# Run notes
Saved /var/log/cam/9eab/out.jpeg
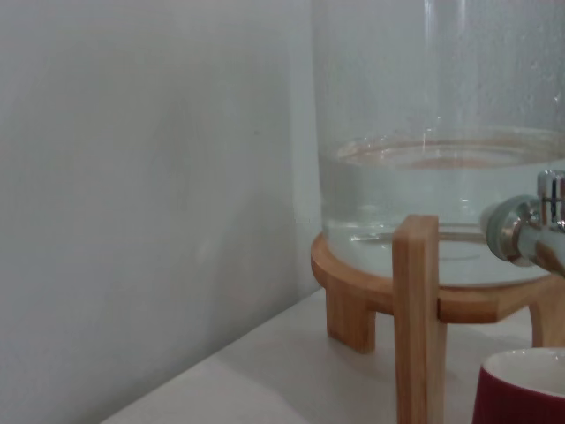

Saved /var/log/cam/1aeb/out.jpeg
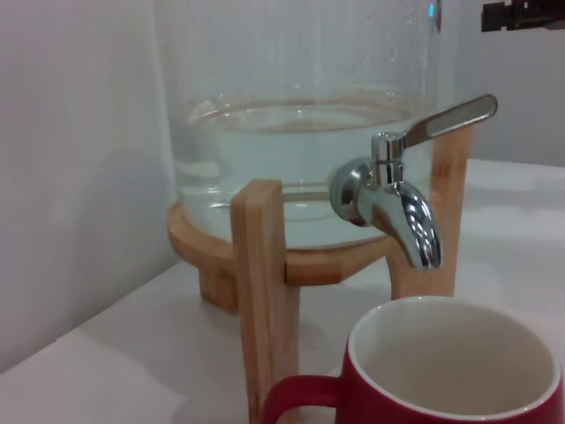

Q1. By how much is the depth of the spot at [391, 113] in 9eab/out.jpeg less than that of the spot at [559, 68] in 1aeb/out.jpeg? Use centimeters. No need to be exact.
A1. 39 centimeters

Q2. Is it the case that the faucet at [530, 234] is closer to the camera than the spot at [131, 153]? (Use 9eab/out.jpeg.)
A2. Yes

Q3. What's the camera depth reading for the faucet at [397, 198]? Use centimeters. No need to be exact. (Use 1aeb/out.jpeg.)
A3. ~23 centimeters

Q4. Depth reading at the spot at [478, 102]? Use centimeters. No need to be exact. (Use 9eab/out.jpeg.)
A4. ~27 centimeters

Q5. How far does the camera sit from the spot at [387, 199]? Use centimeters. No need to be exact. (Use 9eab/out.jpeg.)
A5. ~27 centimeters

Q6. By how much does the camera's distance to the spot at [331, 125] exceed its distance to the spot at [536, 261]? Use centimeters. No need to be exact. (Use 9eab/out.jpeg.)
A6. ~7 centimeters

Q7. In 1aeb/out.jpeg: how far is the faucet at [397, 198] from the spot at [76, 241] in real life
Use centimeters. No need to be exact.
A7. ~26 centimeters

